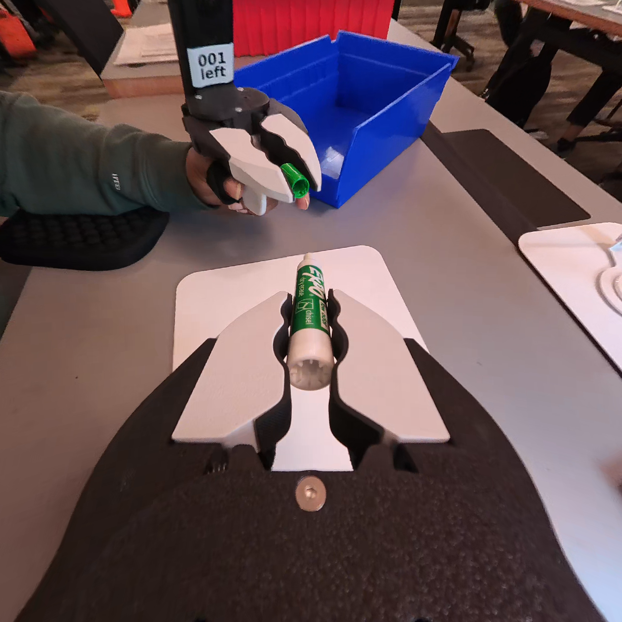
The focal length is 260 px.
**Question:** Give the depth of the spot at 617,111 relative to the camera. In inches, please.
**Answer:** I'd say 88.0 inches.

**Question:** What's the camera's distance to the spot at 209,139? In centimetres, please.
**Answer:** 20.5 centimetres or so.

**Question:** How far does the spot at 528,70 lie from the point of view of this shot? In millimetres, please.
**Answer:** Roughly 1711 millimetres.

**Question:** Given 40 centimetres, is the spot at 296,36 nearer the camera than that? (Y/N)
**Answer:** N

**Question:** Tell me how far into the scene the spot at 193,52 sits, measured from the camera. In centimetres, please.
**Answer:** Close to 20.9 centimetres.

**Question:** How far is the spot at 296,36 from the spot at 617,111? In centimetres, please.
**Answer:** Roughly 331.5 centimetres in a straight line.

